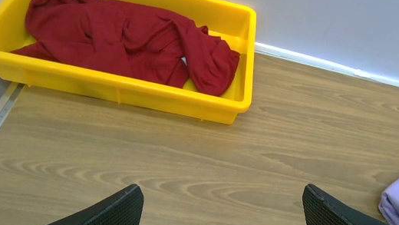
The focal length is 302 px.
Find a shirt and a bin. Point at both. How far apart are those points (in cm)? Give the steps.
Shirt: pixel (124, 35), depth ≈ 48.6 cm
Bin: pixel (243, 58), depth ≈ 50.8 cm
Difference in the image plane ≈ 19.7 cm
Depth difference = 50.8 - 48.6 = 2.2 cm
Total distance = √(difference in the image plane² + depth difference²) = √(19.7² + 2.2²) = 19.8 cm
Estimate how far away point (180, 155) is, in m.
0.430
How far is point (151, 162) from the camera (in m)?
0.414
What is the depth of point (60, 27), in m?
0.457
